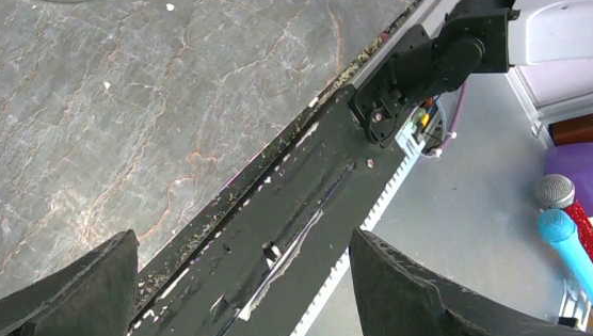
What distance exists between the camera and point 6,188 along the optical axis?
284mm

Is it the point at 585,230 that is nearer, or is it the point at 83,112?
the point at 83,112

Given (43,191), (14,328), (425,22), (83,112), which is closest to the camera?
(14,328)

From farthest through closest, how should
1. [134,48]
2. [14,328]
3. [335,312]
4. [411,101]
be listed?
[411,101]
[335,312]
[134,48]
[14,328]

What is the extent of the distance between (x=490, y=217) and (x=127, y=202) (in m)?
0.517

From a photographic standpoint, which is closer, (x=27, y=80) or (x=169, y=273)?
(x=27, y=80)

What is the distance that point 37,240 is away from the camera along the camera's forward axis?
29.0 centimetres

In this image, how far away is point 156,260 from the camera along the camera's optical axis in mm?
344

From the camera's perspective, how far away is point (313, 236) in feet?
1.466

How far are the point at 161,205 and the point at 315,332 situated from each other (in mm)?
187

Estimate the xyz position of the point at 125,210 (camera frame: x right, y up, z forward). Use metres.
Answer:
(-0.129, -0.032, 0.334)

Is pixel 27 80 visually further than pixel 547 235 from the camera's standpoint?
No

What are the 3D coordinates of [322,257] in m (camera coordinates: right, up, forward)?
(0.024, -0.087, 0.449)

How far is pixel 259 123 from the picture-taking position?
436mm

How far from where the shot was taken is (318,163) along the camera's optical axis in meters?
0.472

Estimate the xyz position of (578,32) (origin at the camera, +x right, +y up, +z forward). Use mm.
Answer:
(246, 119, 433)

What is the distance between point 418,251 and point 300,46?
269 mm

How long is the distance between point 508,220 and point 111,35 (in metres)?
0.595

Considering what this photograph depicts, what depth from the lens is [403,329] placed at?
10.2cm

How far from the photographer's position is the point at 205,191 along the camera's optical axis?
0.383m

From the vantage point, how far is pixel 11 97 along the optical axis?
0.975ft

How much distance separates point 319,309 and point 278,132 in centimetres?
17.2

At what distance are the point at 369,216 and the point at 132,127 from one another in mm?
269
